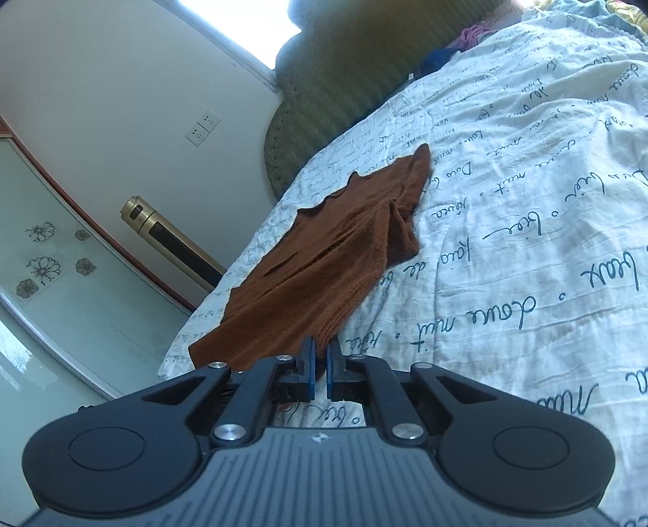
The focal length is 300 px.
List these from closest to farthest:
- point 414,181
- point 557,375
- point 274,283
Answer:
point 557,375 < point 414,181 < point 274,283

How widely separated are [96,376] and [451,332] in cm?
99.8

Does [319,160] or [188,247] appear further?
[188,247]

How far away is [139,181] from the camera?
4.207 ft

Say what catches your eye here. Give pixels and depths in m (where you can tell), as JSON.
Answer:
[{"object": "script-printed quilt", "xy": [526, 227], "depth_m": 0.177}, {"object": "green headboard", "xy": [340, 93], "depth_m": 1.285}, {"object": "brown garment", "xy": [332, 259]}]

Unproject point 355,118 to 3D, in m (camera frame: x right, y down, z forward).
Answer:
(0.176, -0.747, 1.339)

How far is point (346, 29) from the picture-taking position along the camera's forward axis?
1.17 m

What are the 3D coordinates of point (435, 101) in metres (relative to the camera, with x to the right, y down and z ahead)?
(0.252, -0.370, 0.550)

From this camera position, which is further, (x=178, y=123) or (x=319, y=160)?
(x=178, y=123)

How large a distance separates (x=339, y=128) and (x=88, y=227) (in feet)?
4.55

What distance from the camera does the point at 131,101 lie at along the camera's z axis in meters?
1.14

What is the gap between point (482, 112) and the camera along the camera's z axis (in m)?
0.34

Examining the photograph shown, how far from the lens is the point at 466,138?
336 millimetres

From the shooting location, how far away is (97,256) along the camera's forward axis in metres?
1.16

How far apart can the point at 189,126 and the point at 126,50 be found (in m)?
0.64

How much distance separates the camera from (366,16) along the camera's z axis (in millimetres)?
1150

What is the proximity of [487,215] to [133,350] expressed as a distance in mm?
1175

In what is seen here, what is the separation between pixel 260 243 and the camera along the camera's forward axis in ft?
2.57
